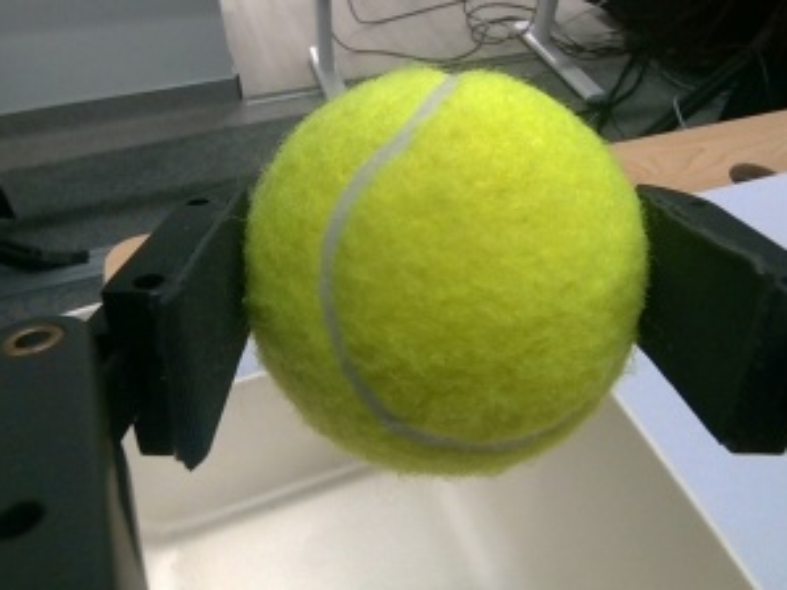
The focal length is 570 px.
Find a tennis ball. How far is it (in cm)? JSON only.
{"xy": [446, 243], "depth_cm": 8.4}
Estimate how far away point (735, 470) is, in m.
0.302
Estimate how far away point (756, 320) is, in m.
0.078
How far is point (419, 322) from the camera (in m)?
0.084
